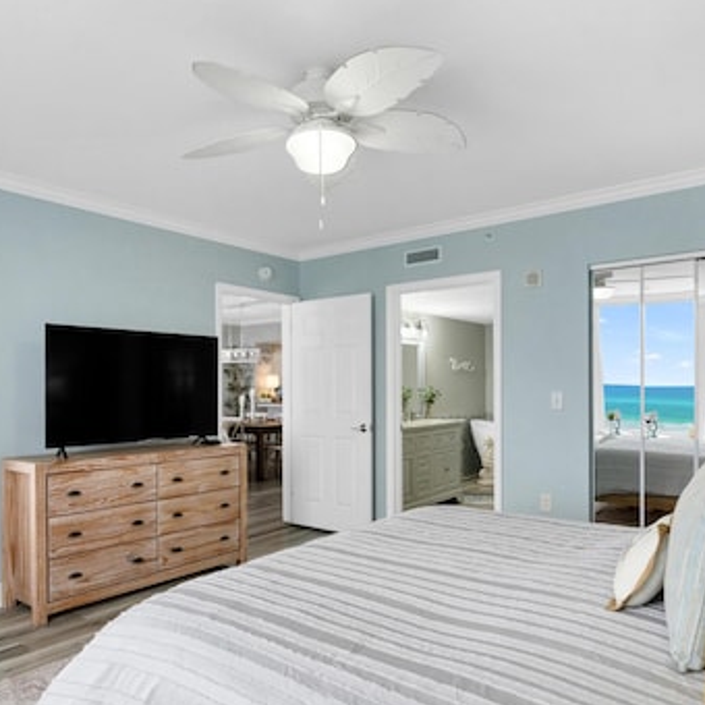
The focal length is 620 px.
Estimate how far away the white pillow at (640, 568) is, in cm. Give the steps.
Opposite edges: (672, 514), (610, 609)
Real size ≈ 29.3 cm
Apparent size = √((672 − 610)² + (609 − 514)²) = 113 px
Distance = focal length × real size / apparent size = 620 × 29.3 / 113 = 160.8 cm
